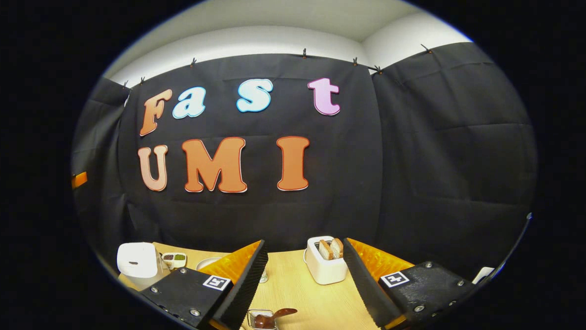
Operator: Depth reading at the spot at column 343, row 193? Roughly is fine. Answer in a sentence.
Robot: The spot at column 343, row 193 is at a depth of 830 mm.
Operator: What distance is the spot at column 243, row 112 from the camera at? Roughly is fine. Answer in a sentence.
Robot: The camera is separated from the spot at column 243, row 112 by 752 mm.
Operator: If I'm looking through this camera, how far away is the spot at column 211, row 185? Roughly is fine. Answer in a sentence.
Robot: The distance between the camera and the spot at column 211, row 185 comes out to 739 mm.
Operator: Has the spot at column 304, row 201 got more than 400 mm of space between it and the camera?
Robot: yes
